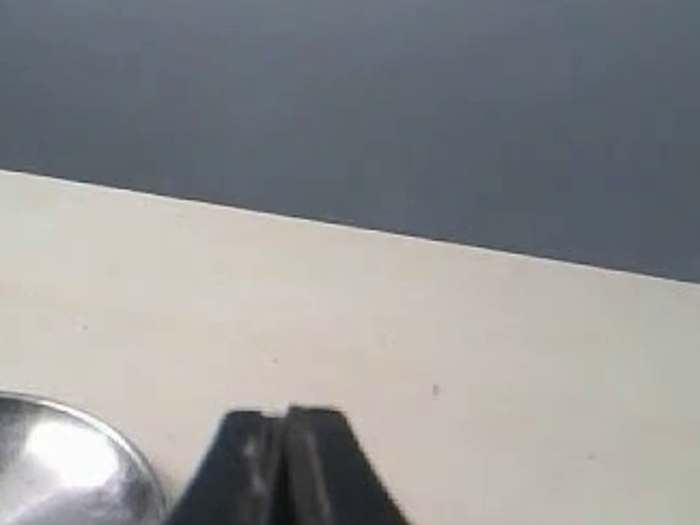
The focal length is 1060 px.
What is the distance between the camera and the surface at 681,41?
A. 132.0cm
B. 204.2cm
C. 315.8cm
D. 85.4cm
=> D
Say the depth of the surface at 571,95.
A. 88.9cm
B. 162.0cm
C. 48.8cm
=> A
Could you figure out which of the surface at 343,265 and the surface at 11,39 is farther away?
A. the surface at 343,265
B. the surface at 11,39
=> B
